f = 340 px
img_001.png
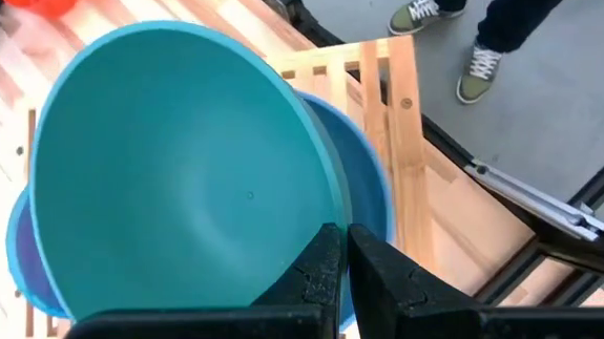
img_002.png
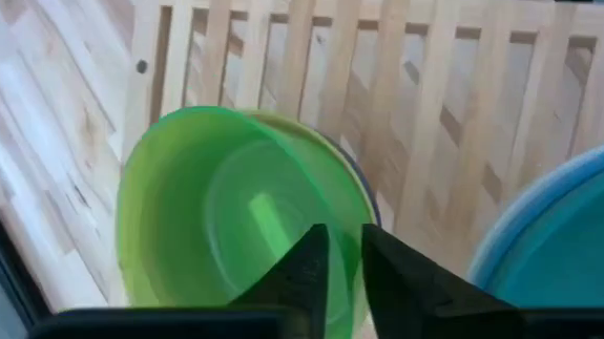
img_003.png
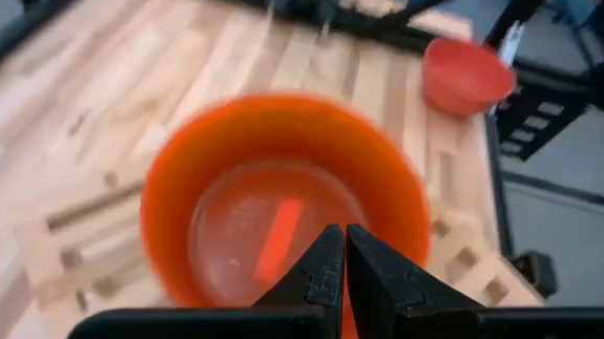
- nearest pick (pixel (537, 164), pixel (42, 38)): pixel (42, 38)
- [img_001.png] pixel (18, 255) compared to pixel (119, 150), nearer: pixel (119, 150)
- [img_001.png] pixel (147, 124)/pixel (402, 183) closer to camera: pixel (147, 124)
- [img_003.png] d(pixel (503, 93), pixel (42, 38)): 29 in
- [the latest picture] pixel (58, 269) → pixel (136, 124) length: 13 in
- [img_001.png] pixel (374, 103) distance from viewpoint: 11 in
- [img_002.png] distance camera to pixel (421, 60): 7 in
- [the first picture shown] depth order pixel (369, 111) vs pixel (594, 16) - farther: pixel (594, 16)
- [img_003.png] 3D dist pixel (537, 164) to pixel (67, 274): 96 in
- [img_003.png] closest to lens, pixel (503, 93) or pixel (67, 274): pixel (67, 274)
